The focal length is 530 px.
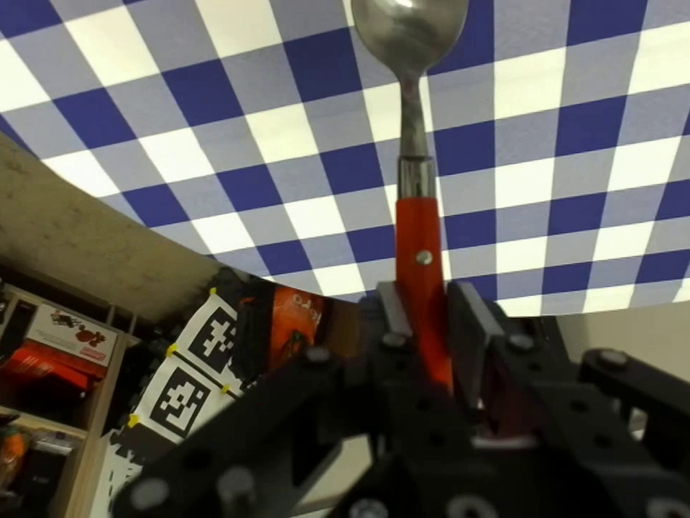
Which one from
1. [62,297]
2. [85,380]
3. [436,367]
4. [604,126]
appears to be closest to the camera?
[436,367]

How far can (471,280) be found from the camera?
484 millimetres

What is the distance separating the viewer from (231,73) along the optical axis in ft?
1.076

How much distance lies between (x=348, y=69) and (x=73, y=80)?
0.175 meters

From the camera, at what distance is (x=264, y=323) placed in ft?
4.756

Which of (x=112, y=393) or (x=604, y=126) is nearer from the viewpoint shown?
(x=604, y=126)

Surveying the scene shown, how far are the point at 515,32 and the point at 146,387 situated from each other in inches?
58.06

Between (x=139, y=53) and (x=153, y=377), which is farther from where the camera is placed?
(x=153, y=377)

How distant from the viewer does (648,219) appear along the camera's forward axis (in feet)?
1.391

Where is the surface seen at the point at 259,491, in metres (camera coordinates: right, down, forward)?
(-0.015, 0.040, 0.091)

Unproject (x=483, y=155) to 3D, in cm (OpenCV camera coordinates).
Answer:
(9.7, -7.3, 37.6)

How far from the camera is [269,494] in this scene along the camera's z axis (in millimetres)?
96

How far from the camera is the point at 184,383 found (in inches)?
62.29

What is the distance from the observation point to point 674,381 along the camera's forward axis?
0.379 ft

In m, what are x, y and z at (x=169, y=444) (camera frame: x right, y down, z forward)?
(-0.513, 0.545, 1.529)

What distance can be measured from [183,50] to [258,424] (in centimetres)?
28.1

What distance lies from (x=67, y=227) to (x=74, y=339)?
0.330 metres

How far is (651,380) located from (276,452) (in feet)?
0.263

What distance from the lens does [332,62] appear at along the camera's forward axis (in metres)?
0.321

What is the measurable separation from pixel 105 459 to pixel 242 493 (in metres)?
1.659

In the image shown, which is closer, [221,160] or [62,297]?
[221,160]

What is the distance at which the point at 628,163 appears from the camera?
1.256 ft

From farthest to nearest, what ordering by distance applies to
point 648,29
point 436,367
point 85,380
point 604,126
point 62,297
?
point 62,297 > point 85,380 > point 604,126 > point 648,29 > point 436,367
